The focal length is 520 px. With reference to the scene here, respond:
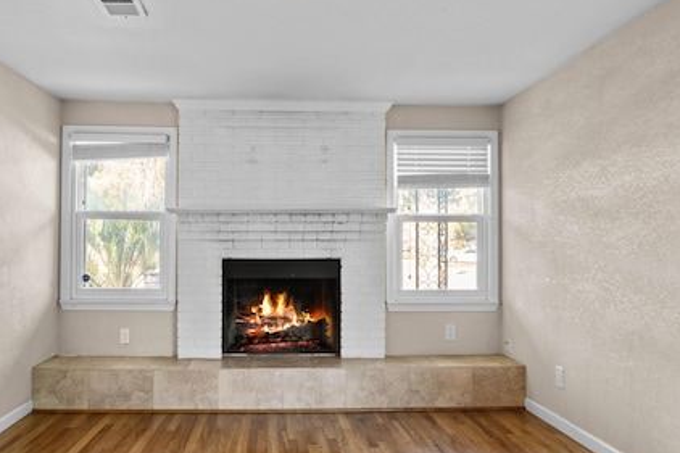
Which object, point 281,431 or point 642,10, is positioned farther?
point 281,431

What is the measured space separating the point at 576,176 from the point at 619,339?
103cm

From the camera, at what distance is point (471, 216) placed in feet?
15.0

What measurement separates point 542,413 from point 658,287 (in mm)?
1461

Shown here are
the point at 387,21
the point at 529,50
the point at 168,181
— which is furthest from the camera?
the point at 168,181

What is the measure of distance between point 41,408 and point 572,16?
4265 millimetres

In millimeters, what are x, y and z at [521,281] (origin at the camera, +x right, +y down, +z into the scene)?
(1382, 431, 4176)

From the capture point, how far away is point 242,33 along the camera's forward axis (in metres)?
2.89

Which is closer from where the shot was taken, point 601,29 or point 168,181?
point 601,29

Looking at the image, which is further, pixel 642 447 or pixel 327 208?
pixel 327 208

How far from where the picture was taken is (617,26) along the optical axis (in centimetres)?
305

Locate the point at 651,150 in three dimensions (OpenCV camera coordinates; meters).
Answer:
(1.56, -0.38, 2.83)

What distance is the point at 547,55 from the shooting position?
136 inches

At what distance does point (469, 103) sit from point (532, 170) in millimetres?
852

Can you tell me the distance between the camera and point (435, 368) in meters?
4.01

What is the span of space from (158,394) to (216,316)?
77cm

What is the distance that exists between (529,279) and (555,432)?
108 centimetres

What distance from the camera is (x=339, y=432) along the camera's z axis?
3417mm

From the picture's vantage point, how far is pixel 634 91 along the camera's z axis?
9.72 ft

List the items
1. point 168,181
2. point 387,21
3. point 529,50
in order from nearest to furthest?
point 387,21 < point 529,50 < point 168,181

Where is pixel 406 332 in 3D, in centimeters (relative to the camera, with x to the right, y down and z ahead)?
(55, 91, 445)

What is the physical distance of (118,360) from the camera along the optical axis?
3.93 m

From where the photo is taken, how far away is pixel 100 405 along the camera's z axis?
3629mm
